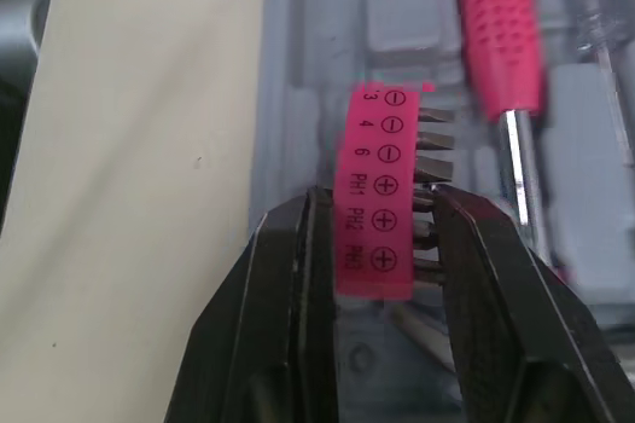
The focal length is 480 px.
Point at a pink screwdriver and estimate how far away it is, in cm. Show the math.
Pixel: (505, 58)
Edge pixels: (467, 66), (542, 57)
Apparent span = √((542 - 467)² + (66 - 57)²) = 76 px
True span ≈ 2.1 cm
Depth = focal length · true span / apparent span = 480 · 2.1 / 76 = 13.3 cm
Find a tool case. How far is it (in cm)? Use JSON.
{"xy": [351, 19], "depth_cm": 15.2}
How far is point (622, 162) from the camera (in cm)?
11.9
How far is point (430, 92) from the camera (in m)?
0.135
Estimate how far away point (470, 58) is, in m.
0.136
